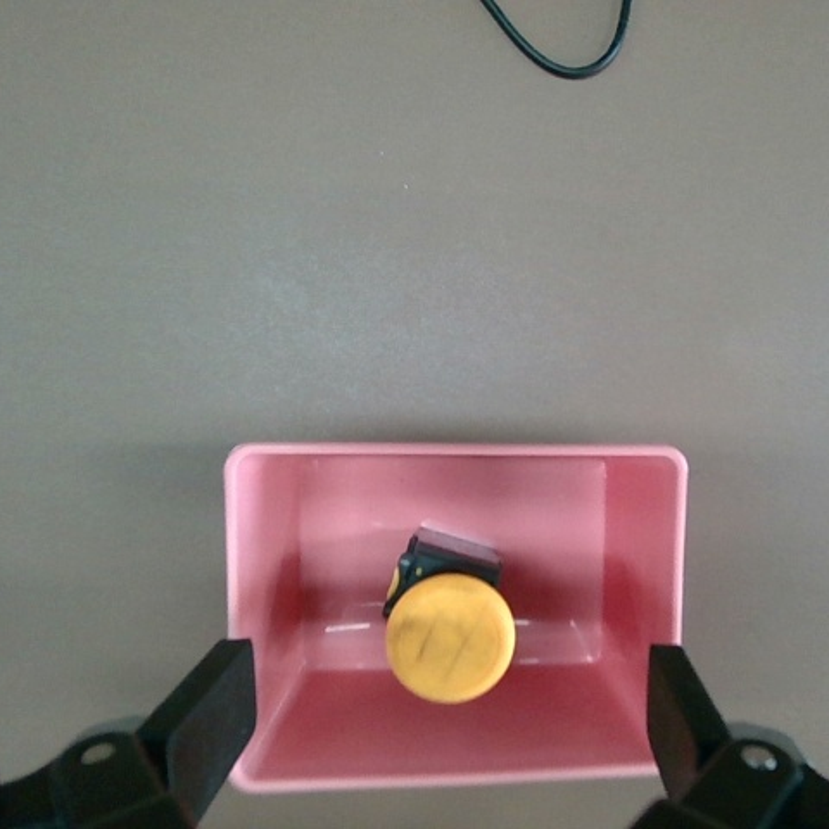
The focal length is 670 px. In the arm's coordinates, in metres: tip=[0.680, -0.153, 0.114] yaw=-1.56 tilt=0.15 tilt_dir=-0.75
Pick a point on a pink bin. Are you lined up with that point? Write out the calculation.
Pink bin: at (584, 522)
Going straight down, the gripper lands at: (452, 619)
Offset right in the picture ≈ 0.058 m
Offset up in the picture ≈ 0.013 m
Picture right, in the arm's axes = (cos(yaw), sin(yaw)) = (cos(-1.56), sin(-1.56)) = (0.011, -1.000)
Picture up, in the arm's axes = (-sin(yaw), cos(yaw)) = (1.000, 0.011)
Move = offset right · picture right + offset up · picture up = 0.058 · (0.011, -1.000) + 0.013 · (1.000, 0.011) = (0.014, -0.058) m
Target = tip + move = (0.680, -0.153) + (0.014, -0.058) = (0.694, -0.211) m
Length of the move = √(0.014² + (-0.058)²) = 0.060 m
Lined up (within 0.02 m)? 0.060 ≥ 0.02, so no
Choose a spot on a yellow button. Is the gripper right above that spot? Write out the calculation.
Yellow button: at (449, 629)
Going straight down, the gripper lands at: (452, 619)
Offset right in the picture ≈ -0.001 m
Offset up in the picture ≈ -0.003 m
Picture right, in the arm's axes = (cos(yaw), sin(yaw)) = (cos(-1.56), sin(-1.56)) = (0.011, -1.000)
Picture up, in the arm's axes = (-sin(yaw), cos(yaw)) = (1.000, 0.011)
Move = offset right · picture right + offset up · picture up = -0.001 · (0.011, -1.000) + (-0.003) · (1.000, 0.011) = (-0.003, 0.001) m
Target = tip + move = (0.680, -0.153) + (-0.003, 0.001) = (0.677, -0.152) m
Length of the move = √((-0.003)² + 0.001²) = 0.003 m
Lined up (within 0.02 m)? 0.003 < 0.02, so yes
